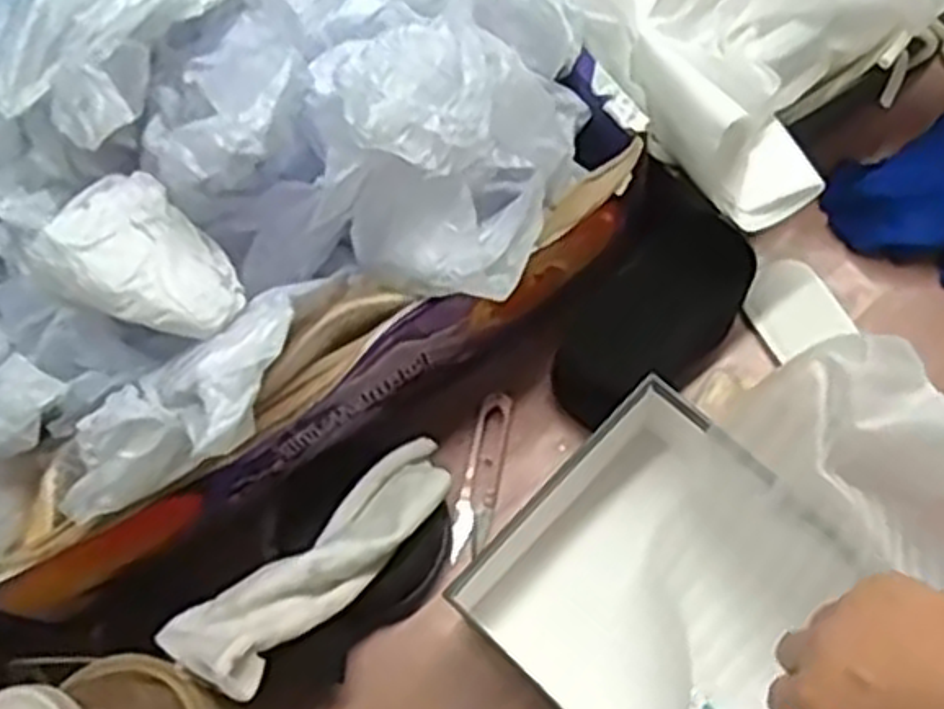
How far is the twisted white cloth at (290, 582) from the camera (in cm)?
53.8
